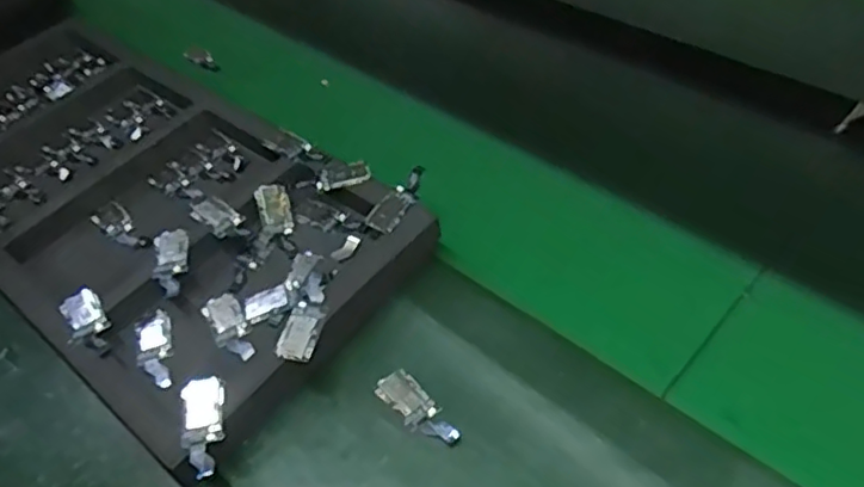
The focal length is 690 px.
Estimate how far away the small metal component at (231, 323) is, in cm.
44.4
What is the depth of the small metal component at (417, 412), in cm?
40.2
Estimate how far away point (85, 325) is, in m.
0.430
